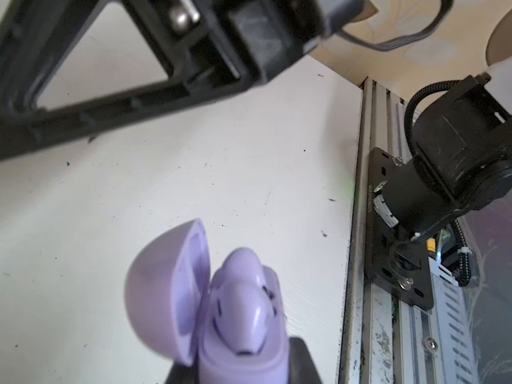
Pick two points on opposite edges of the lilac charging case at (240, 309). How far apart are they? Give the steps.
Real size ~ 3.2 cm
Edges: (173, 359), (278, 282)
Apparent size = sqrt((278 - 173)**2 + (359 - 282)**2) = 130 px
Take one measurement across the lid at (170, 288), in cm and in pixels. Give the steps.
Real size ~ 1.9 cm
Edges: (125, 280), (203, 294)
Apparent size = sqrt((203 - 125)**2 + (294 - 280)**2) = 79 px
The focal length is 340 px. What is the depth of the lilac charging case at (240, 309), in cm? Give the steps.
Distance = focal length * real size / apparent size = 340 * 3.2 / 130 = 8.4 cm
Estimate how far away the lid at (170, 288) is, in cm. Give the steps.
Distance = focal length * real size / apparent size = 340 * 1.9 / 79 = 8.2 cm
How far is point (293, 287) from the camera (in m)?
0.276
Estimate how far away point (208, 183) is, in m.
0.306
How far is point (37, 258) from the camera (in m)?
0.210
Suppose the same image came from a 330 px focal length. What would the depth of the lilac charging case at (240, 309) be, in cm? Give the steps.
Distance = focal length * real size / apparent size = 330 * 3.2 / 130 = 8.1 cm
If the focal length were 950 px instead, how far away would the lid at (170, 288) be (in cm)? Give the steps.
Distance = focal length * real size / apparent size = 950 * 1.9 / 79 = 22.8 cm
